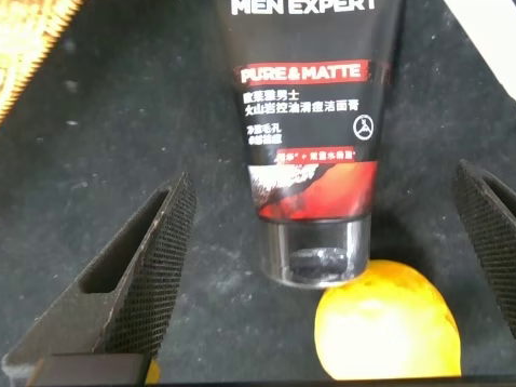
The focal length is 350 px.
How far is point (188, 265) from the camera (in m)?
0.192
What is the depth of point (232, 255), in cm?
18.9
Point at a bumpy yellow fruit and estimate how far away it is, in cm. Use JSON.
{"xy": [387, 337], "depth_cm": 14.8}
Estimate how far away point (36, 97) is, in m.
0.154
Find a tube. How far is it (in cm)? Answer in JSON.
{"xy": [310, 44], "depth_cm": 12.8}
